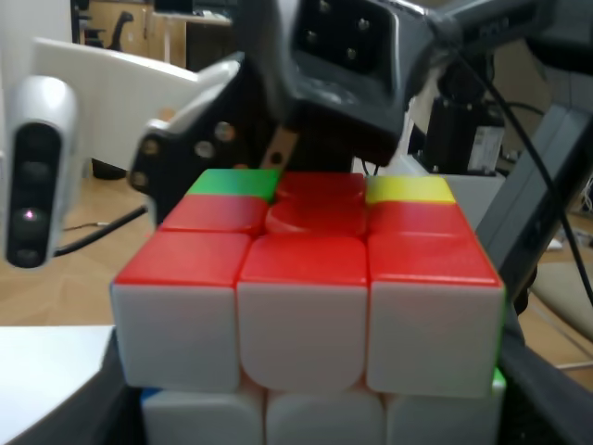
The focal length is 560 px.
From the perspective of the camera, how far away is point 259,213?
0.316 feet

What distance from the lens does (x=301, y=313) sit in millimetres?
75

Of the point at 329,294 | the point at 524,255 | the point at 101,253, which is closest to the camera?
the point at 329,294

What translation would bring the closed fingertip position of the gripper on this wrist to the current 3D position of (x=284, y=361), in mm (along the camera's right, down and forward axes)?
(-6, -9, -43)

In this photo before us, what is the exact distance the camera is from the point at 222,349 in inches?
3.06

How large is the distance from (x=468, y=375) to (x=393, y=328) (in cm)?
1.2

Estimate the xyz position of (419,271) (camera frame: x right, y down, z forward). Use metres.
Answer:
(0.016, 0.006, 0.076)

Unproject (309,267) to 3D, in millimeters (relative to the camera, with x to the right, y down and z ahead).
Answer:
(1, 6, 77)

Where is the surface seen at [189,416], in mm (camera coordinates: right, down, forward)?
(-16, 27, 81)

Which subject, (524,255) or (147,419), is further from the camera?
(524,255)

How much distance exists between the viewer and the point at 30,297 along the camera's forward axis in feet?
5.093

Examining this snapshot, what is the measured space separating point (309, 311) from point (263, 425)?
20 millimetres

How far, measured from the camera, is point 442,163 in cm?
68.1

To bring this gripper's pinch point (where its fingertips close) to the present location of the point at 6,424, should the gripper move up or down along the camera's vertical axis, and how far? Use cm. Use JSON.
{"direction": "down", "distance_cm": 15.4}

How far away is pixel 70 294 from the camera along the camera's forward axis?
5.165 ft

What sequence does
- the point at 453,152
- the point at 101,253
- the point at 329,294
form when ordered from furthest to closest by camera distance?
the point at 101,253
the point at 453,152
the point at 329,294

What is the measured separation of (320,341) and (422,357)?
1.4 centimetres

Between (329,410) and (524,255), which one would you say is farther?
(524,255)

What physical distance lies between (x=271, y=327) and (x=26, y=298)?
1.654 meters

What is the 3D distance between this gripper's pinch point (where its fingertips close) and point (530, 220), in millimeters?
380

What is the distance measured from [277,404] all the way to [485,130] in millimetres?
641

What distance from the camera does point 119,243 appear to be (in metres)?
1.861

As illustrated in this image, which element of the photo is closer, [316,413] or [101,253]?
[316,413]

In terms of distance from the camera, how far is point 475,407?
80 millimetres

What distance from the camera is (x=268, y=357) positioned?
77 mm

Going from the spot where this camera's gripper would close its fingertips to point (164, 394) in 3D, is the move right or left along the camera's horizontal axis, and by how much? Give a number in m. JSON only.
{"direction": "left", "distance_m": 0.023}
